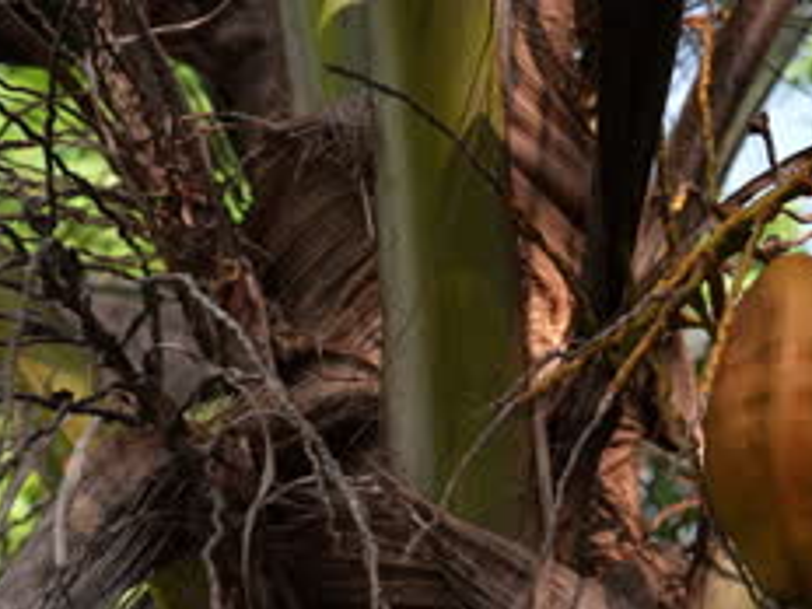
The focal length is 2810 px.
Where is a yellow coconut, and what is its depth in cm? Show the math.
Location: (799, 432)
Edges: (799, 257), (799, 603)
Span in the image = 603 - 257 = 346 px
Real span ~ 25.0 cm
Distance from the camera = focal length * real span / span in the image = 2810 * 25.0 / 346 = 203.0 cm
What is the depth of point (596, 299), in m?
2.409
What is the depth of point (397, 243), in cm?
240.6
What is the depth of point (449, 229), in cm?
240.4
